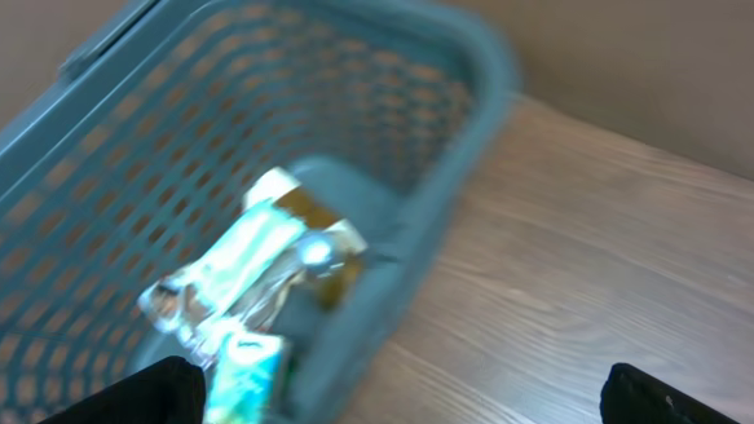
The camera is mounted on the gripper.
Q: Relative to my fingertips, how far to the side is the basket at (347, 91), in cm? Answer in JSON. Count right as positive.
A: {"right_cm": -4.9}
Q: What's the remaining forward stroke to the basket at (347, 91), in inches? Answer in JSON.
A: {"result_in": 13.9}
